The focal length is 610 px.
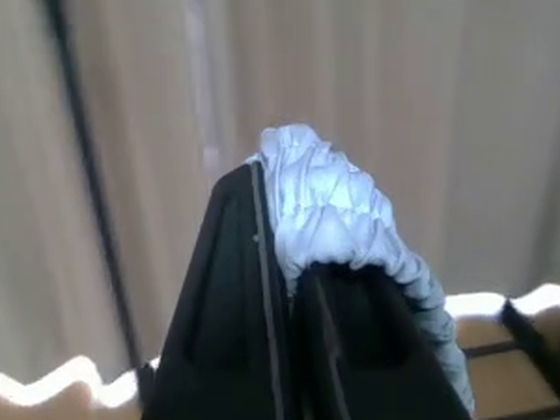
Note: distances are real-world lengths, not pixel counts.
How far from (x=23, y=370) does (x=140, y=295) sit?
30.1cm

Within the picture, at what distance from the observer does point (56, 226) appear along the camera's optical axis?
1.024 m

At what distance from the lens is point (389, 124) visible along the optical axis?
41.22 inches

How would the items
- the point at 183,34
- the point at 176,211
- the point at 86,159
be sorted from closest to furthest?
the point at 86,159, the point at 183,34, the point at 176,211

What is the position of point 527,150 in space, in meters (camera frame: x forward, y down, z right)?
(1.134, -0.107, 0.435)

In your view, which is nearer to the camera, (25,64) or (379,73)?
(25,64)

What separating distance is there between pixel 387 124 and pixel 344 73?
131mm

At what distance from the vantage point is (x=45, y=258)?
1077 mm

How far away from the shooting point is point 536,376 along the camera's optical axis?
119.7 cm

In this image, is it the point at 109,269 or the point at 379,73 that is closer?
the point at 109,269

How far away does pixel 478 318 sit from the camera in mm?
1328

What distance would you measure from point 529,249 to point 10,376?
42.33 inches

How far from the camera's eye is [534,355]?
4.007 ft

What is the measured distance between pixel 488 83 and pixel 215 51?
46.9cm

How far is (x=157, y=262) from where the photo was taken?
3.705 ft

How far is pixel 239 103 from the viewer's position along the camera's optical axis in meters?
0.965

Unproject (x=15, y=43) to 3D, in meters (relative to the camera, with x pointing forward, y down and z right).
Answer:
(0.835, -0.235, -0.375)

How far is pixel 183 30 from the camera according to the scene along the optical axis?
86.4 centimetres

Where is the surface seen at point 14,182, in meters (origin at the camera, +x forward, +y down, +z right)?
(0.975, -0.047, -0.441)

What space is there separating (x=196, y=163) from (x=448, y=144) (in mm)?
420

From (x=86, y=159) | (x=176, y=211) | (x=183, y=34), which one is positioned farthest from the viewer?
(x=176, y=211)

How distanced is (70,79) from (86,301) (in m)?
0.534

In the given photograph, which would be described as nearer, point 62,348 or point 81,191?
point 81,191
